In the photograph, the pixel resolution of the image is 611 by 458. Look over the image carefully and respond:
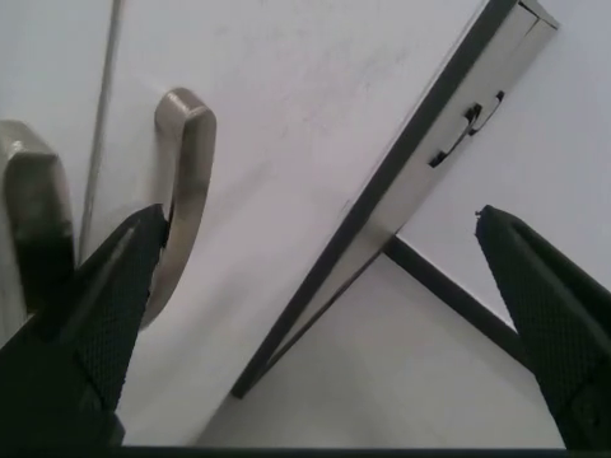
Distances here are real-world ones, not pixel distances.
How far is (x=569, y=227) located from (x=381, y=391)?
0.673m

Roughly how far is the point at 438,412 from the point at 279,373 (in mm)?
471

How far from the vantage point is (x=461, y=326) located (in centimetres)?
141.2

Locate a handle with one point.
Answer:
(186, 166)

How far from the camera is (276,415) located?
87.1cm

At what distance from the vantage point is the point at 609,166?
3.357 feet

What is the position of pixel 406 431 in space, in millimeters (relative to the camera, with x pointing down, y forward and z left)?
(498, 1019, -246)

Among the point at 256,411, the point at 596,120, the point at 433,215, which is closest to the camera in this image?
the point at 256,411

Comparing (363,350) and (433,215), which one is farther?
(433,215)

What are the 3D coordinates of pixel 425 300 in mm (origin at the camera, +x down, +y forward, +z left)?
(244, 1424, -405)

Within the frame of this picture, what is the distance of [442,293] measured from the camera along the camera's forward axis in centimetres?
146.5

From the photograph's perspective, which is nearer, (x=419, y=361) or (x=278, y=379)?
(x=278, y=379)

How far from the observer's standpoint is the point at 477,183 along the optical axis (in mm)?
1263

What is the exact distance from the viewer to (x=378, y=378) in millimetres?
1088

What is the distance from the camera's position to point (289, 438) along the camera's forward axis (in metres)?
0.850

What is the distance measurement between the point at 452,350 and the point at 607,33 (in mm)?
912

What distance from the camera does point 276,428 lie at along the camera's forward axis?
2.782 feet

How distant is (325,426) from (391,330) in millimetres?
412
